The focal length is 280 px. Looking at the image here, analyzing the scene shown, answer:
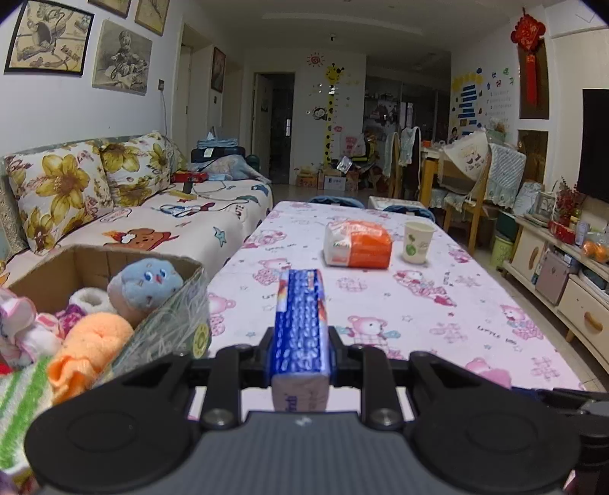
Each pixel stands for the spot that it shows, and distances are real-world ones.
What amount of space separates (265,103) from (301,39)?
1.35 m

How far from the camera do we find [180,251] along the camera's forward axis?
72.6 cm

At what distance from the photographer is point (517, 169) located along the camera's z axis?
1.42 meters

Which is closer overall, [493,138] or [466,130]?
[493,138]

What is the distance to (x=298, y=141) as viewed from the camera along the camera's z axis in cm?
370.7

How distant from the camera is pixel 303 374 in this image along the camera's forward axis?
9.4cm

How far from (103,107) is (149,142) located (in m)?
0.38

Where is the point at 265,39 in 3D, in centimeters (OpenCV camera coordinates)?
(-46.2, -283.7, 265.9)

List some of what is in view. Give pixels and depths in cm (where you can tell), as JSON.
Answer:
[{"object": "blue plush", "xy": [145, 281], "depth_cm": 18.2}, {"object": "blue tissue pack", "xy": [301, 315], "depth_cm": 12.1}, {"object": "cardboard box", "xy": [171, 307], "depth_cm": 19.0}, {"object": "pink cloth", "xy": [490, 372]}, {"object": "flowered sofa", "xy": [113, 213], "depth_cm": 99.0}]

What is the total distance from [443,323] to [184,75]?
9.779 ft

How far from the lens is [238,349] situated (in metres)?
0.10

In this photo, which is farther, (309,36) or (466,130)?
(309,36)

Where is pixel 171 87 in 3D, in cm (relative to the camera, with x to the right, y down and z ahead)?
(-99.3, -137.3, 167.0)

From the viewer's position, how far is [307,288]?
0.14 m

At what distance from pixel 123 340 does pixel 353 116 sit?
4031 mm

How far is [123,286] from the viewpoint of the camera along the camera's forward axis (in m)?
0.18

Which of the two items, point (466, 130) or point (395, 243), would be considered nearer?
point (395, 243)

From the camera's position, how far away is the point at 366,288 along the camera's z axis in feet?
1.45
